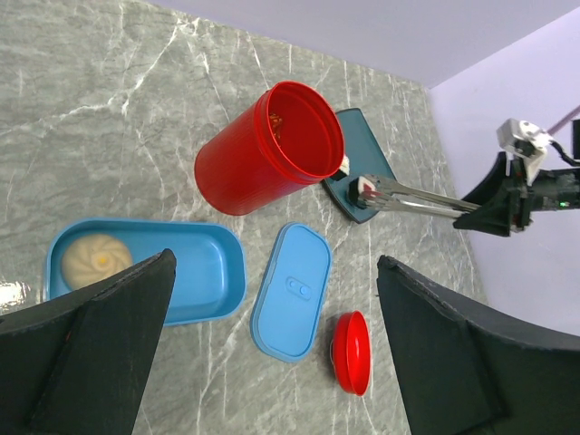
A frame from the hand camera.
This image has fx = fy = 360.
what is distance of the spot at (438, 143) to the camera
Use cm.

90.5 cm

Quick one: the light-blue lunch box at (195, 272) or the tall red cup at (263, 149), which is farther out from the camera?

the light-blue lunch box

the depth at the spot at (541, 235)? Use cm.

81.4 cm

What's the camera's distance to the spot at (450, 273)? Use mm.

785 mm

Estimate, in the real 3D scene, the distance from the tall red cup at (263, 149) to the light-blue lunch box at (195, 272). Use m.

0.163 m

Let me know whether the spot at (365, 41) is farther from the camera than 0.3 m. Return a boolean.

true

